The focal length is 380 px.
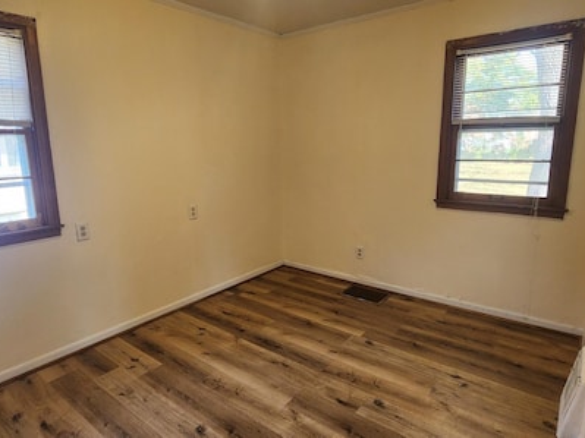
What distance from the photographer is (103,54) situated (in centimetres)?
246

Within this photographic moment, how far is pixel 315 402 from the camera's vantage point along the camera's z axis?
210 centimetres

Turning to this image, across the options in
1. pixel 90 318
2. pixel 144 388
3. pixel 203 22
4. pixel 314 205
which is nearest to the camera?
pixel 144 388

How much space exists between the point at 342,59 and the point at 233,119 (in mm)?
1144

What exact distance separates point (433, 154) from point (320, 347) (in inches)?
70.6

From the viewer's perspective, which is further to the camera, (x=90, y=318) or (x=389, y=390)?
(x=90, y=318)

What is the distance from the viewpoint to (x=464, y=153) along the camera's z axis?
304 cm

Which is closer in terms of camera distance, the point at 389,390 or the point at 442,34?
the point at 389,390

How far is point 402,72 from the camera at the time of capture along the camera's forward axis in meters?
3.21

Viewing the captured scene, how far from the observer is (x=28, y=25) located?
2083 mm

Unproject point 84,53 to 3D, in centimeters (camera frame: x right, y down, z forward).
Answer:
(-134, -107, 236)

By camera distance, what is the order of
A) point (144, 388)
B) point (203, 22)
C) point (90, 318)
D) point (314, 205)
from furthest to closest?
point (314, 205), point (203, 22), point (90, 318), point (144, 388)

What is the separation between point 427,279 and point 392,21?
221 cm

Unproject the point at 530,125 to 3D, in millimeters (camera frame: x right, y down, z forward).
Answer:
(1653, -656, 2750)

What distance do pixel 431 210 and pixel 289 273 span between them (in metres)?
1.63

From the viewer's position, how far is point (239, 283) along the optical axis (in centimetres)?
381

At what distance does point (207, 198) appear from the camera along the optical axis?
3.39 metres

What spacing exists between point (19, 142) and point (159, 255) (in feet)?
4.17

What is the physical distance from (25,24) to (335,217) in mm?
2881

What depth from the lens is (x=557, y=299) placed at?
2882 mm

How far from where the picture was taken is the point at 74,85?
233 centimetres

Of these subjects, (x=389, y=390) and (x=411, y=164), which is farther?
(x=411, y=164)

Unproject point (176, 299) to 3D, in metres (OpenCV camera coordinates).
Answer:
(-1.01, 0.70, 3.23)
